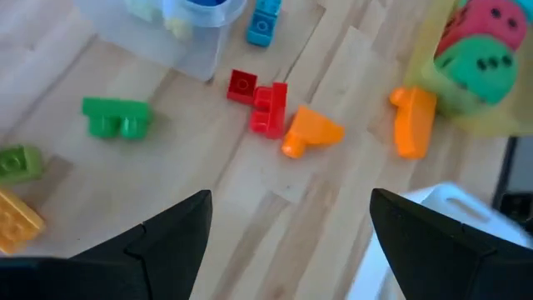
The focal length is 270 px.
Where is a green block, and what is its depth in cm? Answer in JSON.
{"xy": [117, 117], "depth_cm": 28.1}
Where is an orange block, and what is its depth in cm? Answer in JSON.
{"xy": [308, 132], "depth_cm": 32.3}
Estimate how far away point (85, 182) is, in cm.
28.5
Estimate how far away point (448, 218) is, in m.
0.078
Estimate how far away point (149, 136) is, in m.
0.309
